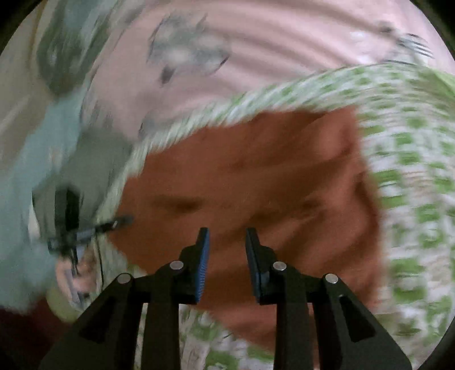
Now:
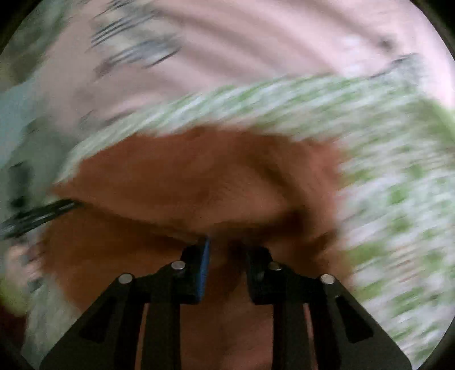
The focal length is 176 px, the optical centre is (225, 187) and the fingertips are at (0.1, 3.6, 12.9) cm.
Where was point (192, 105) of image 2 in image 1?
[246, 101]
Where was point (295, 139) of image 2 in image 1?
[328, 115]
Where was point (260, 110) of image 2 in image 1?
[300, 99]
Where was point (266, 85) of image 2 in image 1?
[301, 81]
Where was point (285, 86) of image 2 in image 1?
[316, 80]
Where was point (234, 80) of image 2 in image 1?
[277, 79]
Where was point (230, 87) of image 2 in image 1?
[274, 85]
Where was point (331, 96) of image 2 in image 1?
[351, 82]
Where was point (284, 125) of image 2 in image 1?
[319, 106]
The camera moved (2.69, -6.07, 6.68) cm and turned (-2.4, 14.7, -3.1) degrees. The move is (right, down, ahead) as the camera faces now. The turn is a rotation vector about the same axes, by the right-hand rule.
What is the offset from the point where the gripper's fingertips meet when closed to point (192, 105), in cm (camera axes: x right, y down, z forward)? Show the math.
Match in image 1: (246, 101)
Lens distortion: too large to triangulate
Depth ≈ 28.4 cm
Right of the camera ≈ -6.0 cm
Down from the camera ≈ -14.6 cm
From the fingertips = (right, down, depth) − fingertips = (-6.0, -14.6, 28.4) − (0.1, 3.6, 12.9) = (-6.1, -18.2, 15.5) cm
Between the fingers? no
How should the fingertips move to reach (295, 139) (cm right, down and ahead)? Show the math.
Match in image 1: (328, 115)
Lens distortion: too large to triangulate
Depth ≈ 17.0 cm
Right of the camera ≈ 7.4 cm
Down from the camera ≈ -5.1 cm
From the fingertips = (right, down, depth) − fingertips = (7.4, -5.1, 17.0) − (0.1, 3.6, 12.9) = (7.3, -8.7, 4.1) cm
Between the fingers? no
